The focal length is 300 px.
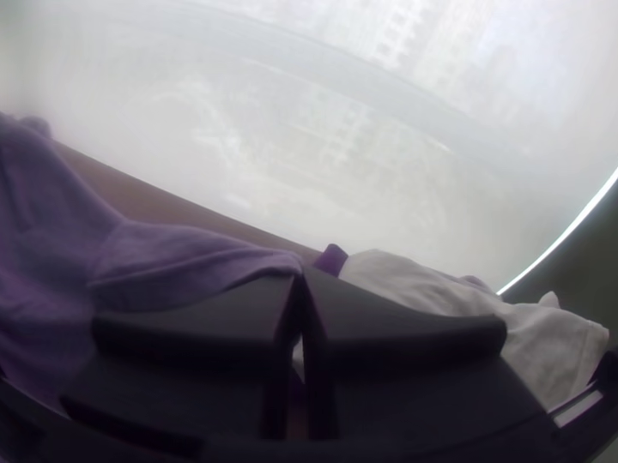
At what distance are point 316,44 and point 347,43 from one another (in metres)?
0.052

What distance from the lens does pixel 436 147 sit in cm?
47.4

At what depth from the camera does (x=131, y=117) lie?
1.497 feet

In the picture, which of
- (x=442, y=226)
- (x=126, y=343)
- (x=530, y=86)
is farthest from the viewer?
(x=442, y=226)

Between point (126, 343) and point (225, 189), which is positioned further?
point (225, 189)

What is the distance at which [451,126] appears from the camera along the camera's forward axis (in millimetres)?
448

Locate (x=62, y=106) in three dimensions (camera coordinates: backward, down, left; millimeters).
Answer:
(-433, -255, 546)

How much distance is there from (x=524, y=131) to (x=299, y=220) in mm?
462

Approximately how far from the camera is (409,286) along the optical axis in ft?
0.707

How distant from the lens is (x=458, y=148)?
465mm

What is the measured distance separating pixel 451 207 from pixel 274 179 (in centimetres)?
34.6

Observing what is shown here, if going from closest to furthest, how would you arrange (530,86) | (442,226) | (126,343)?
1. (126,343)
2. (530,86)
3. (442,226)

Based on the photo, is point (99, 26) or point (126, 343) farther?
point (99, 26)

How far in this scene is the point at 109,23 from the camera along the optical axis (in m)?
0.363

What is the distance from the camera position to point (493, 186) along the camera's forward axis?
48.2 cm

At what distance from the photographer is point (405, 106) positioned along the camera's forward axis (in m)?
0.450

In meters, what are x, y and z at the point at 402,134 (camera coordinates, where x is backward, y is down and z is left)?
(-0.474, -0.166, -0.163)

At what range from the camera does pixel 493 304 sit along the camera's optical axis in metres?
0.205

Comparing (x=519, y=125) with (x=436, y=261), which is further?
(x=436, y=261)

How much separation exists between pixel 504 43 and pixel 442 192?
11.86 inches

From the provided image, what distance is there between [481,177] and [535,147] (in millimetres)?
129

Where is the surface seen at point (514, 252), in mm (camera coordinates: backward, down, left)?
(-559, 63, -472)

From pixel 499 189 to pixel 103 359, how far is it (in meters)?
0.608
